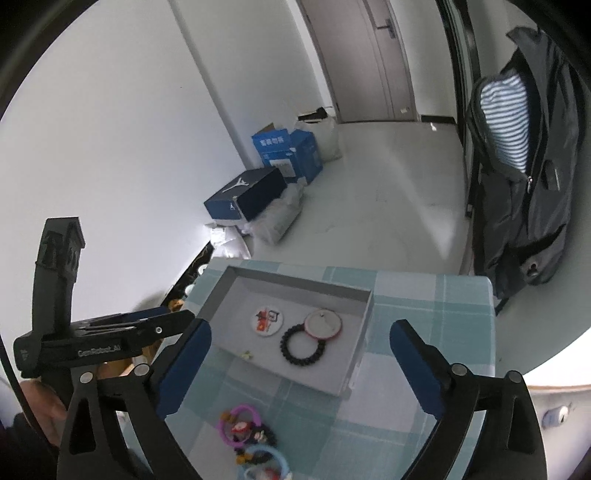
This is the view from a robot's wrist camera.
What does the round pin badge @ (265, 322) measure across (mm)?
40 millimeters.
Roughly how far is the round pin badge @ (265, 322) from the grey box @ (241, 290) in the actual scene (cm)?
6.0 centimeters.
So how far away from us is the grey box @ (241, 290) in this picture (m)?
0.300 meters.
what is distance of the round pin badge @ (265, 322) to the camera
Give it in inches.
10.6 inches.
